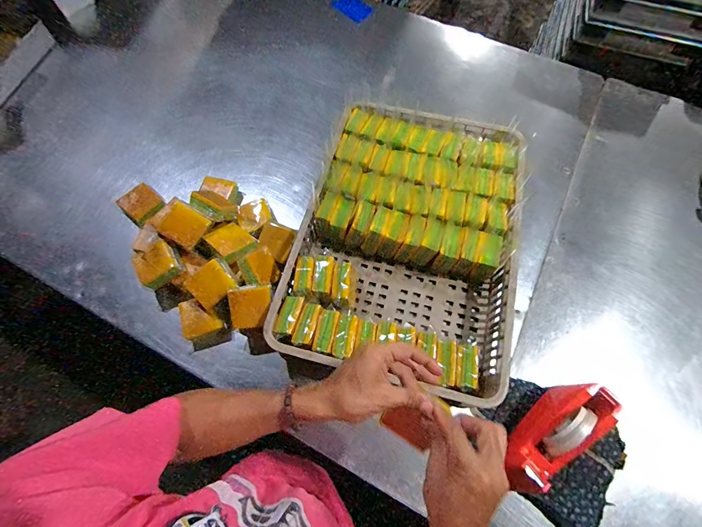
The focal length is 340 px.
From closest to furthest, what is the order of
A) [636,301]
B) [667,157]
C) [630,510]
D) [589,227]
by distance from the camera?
[630,510] < [636,301] < [589,227] < [667,157]

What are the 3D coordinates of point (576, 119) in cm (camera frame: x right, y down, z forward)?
(61.7, -39.3, 93.7)

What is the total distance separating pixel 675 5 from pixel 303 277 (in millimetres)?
1353

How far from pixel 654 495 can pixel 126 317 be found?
3.186 feet

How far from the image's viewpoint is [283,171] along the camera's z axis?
83.4 cm

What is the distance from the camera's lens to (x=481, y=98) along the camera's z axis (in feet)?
3.277

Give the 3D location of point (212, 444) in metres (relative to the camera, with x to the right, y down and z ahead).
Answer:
(-0.141, 0.185, 0.351)

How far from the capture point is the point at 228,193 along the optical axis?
75.9cm

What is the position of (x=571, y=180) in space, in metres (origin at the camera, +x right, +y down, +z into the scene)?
(0.543, -0.204, 0.846)

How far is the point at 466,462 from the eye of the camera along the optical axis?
0.329 metres

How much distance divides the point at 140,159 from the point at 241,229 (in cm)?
36.2

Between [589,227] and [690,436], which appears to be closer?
[690,436]

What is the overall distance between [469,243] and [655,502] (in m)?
0.517

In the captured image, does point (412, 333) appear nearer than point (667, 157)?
Yes

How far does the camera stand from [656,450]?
23.19 inches

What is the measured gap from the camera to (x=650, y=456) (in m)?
0.585

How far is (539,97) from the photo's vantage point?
981mm

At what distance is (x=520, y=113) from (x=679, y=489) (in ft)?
2.936

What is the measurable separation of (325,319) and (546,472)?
16.20 inches

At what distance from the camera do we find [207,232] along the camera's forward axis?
0.672 metres

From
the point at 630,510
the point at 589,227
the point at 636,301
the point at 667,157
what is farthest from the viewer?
the point at 667,157

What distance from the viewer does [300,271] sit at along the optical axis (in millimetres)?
634

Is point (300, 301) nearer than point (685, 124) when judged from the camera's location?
Yes
